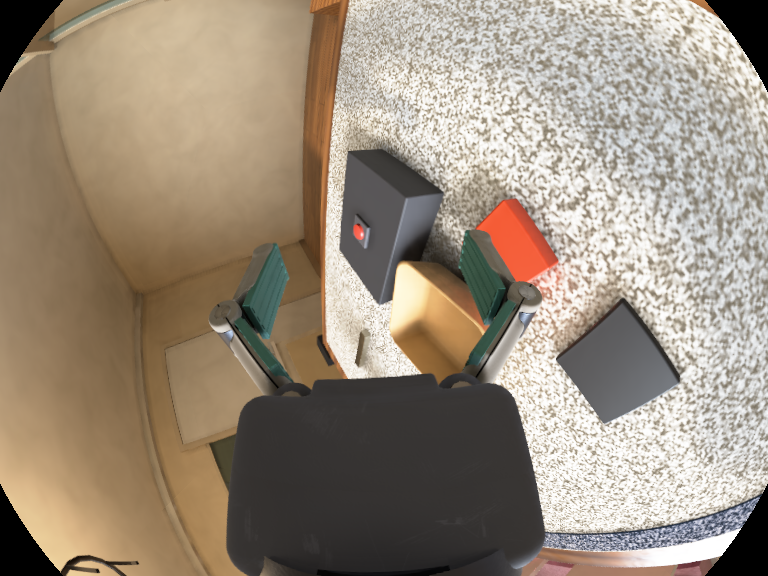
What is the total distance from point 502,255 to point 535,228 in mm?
34

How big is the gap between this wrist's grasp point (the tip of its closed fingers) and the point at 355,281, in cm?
37.4

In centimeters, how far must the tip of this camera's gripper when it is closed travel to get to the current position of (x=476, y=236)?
5.4

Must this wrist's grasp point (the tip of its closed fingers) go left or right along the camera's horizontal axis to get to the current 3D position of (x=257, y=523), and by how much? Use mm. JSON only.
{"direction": "left", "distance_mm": 19}

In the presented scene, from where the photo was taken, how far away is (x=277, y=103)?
207.2 centimetres

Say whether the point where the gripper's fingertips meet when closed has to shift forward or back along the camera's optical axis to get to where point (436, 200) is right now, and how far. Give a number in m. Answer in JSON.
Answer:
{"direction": "forward", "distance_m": 0.107}

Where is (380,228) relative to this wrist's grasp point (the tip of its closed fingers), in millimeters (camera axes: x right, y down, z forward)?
(3, -45, 137)

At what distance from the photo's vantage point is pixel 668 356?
9.5 centimetres

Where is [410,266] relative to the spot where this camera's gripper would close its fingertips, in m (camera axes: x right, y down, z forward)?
(0.032, -0.002, 0.118)

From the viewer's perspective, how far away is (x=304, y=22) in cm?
148.8

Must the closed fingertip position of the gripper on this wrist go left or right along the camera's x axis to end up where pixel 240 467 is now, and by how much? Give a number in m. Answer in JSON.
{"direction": "left", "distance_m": 0.025}

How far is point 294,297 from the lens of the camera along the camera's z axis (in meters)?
2.924

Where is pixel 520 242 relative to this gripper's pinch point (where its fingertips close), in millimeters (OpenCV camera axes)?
(104, -14, 31)

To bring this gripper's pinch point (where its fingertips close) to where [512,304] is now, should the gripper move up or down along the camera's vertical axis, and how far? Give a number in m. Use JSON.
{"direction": "down", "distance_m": 0.025}

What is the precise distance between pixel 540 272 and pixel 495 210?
5.6cm

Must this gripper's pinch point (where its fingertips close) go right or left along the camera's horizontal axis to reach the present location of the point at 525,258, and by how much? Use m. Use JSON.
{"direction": "right", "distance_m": 0.108}

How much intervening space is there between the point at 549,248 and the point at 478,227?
59mm

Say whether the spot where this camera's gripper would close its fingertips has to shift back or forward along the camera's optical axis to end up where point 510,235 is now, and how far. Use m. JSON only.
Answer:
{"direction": "forward", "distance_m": 0.037}

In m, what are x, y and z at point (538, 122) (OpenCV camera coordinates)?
(0.109, -0.117, 0.135)

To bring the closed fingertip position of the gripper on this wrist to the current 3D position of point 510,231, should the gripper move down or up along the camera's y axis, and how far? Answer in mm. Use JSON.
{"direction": "up", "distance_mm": 22}
